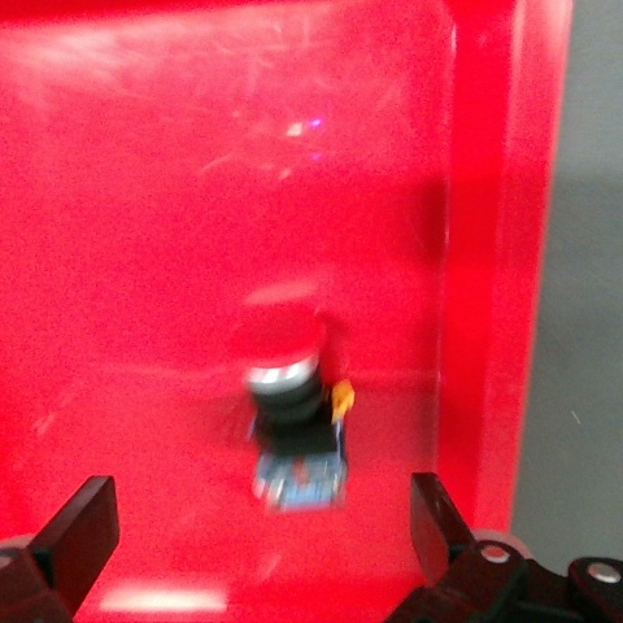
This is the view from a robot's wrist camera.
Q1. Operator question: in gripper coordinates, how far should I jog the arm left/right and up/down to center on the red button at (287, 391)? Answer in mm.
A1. 7 millimetres right, then 34 millimetres up

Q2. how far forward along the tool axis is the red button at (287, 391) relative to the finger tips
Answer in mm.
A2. roughly 22 millimetres

